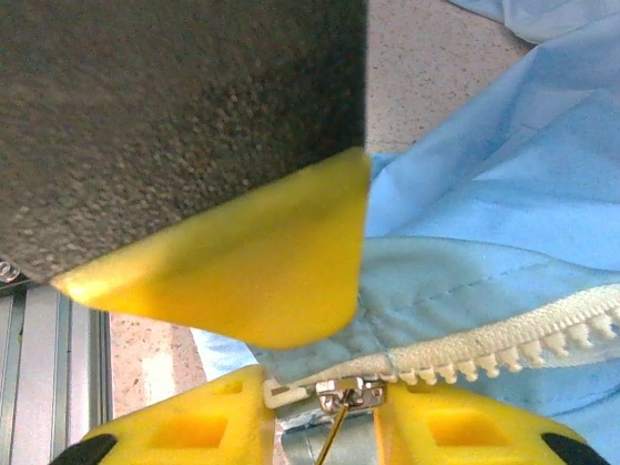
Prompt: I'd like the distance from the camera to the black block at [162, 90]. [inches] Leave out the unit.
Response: 1.4

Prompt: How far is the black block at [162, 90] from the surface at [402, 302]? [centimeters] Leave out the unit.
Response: 5.1

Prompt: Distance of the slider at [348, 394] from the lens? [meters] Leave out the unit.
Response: 0.080

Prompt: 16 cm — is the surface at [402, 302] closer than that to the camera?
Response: Yep.

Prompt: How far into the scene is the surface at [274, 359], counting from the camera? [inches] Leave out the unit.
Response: 2.9

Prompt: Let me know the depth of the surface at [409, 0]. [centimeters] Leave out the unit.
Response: 41.5

